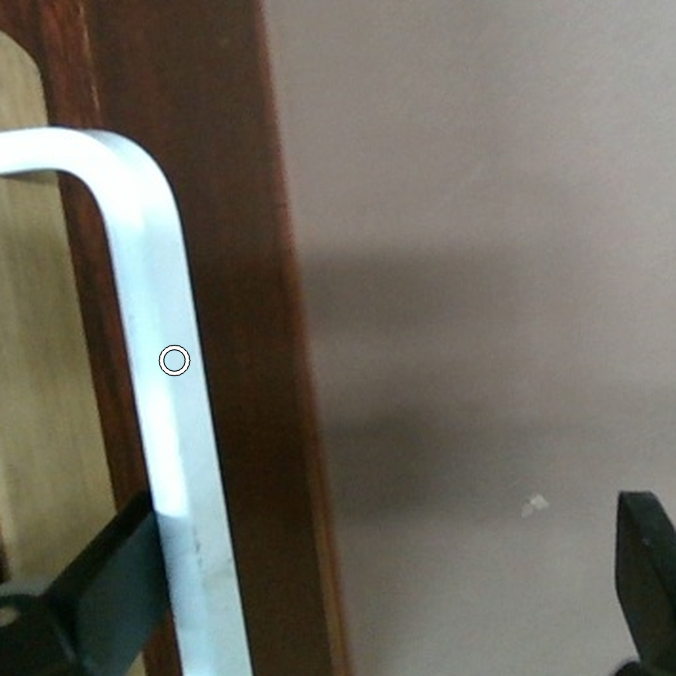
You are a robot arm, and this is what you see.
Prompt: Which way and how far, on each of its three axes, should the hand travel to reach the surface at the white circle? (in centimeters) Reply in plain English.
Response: Roughly 3.9 cm to the left, 4.5 cm up and 2.6 cm back.

